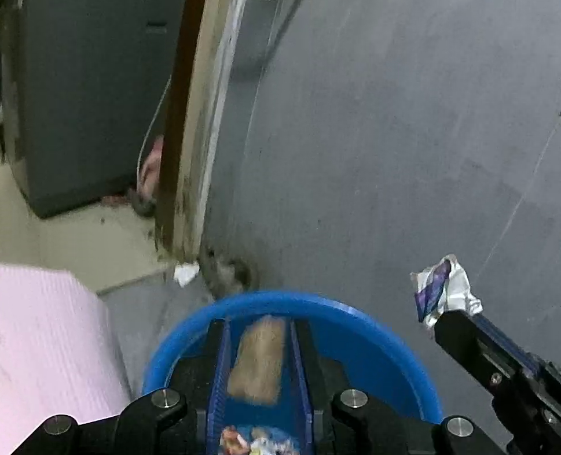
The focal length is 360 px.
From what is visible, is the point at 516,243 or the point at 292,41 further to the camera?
the point at 292,41

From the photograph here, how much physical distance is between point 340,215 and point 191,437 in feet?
2.17

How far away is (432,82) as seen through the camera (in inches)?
19.89

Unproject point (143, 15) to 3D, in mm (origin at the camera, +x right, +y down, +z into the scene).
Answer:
(-375, -609, 828)

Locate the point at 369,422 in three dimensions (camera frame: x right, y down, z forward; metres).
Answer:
(0.020, 0.042, 0.066)

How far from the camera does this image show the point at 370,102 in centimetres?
59.7

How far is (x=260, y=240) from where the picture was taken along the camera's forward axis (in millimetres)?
902

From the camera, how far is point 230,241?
3.262 feet

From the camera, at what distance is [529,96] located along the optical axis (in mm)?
399

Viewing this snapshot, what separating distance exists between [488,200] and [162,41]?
3.116 feet

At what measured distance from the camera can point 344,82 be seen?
62.3cm

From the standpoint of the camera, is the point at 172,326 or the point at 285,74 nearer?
the point at 285,74

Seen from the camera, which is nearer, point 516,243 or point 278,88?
point 516,243

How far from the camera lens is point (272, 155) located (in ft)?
2.63

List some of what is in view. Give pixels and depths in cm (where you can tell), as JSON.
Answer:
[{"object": "small white scrap", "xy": [186, 274], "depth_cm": 92.1}, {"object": "blue plastic basin", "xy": [376, 330], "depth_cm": 35.9}, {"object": "brown scrap", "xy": [259, 364]}, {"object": "crumpled white wrapper", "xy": [444, 290], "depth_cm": 14.4}, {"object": "grey cabinet", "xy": [96, 81], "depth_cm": 84.1}]

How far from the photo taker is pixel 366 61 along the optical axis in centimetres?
57.8

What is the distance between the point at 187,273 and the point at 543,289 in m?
0.82

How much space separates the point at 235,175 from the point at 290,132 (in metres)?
0.21
